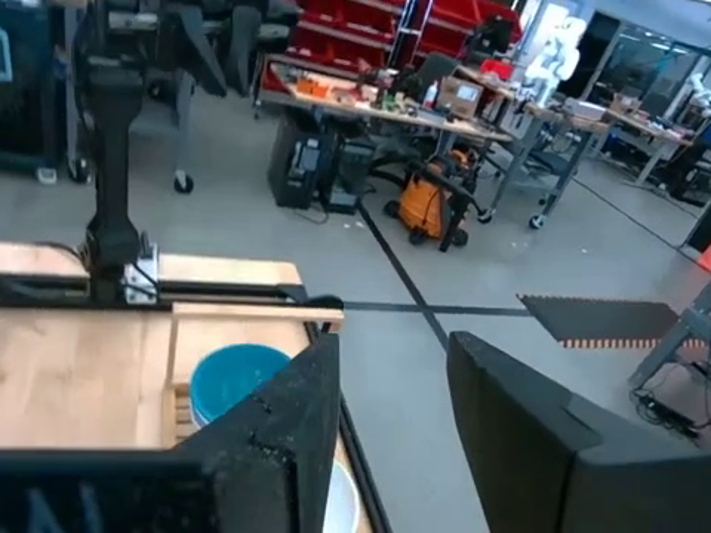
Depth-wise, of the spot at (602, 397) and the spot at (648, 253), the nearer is the spot at (602, 397).
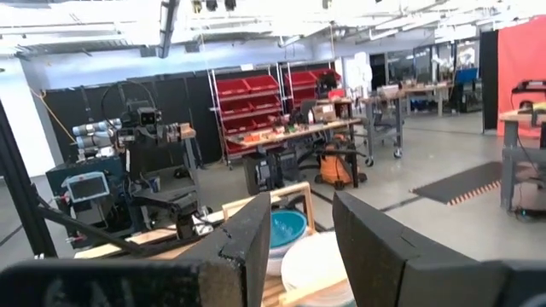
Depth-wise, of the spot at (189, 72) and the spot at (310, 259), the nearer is the spot at (310, 259).
